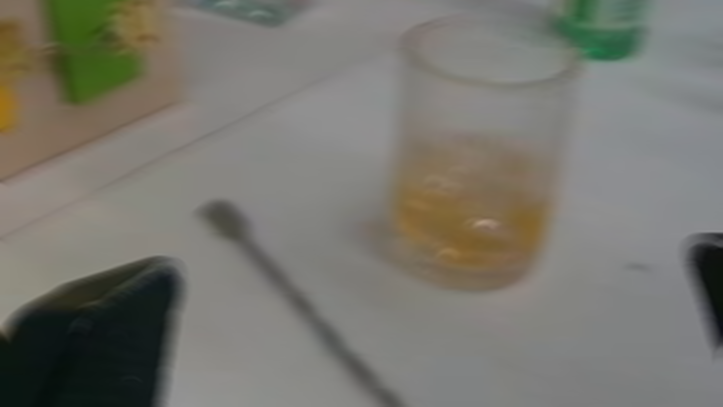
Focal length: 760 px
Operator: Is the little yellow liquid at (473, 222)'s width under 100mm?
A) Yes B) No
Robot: A)
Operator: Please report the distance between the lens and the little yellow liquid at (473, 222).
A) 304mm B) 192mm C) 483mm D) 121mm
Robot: A)
